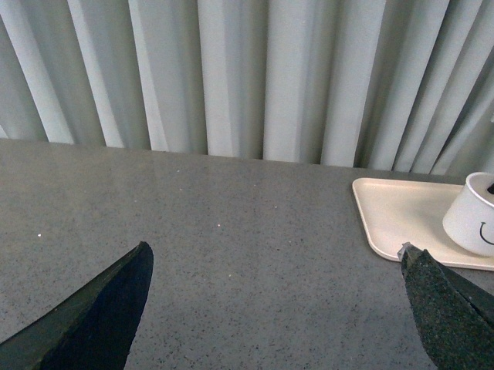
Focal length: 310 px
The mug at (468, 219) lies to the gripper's right.
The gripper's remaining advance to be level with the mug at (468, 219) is 25.2cm.
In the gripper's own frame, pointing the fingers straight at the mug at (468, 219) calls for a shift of 28.5cm to the right and 16.6cm down.
